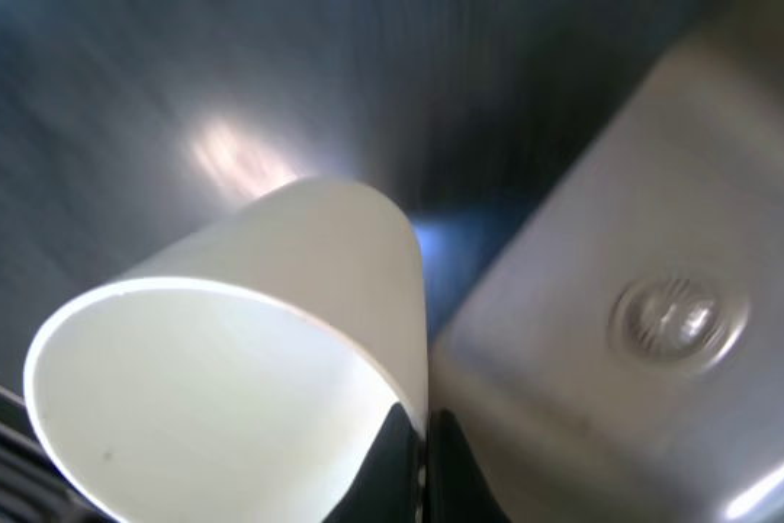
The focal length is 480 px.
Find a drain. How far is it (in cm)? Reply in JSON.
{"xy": [675, 321], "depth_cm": 24.0}
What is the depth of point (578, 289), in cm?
23.8
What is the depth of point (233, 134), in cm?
22.3
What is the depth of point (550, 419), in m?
0.264
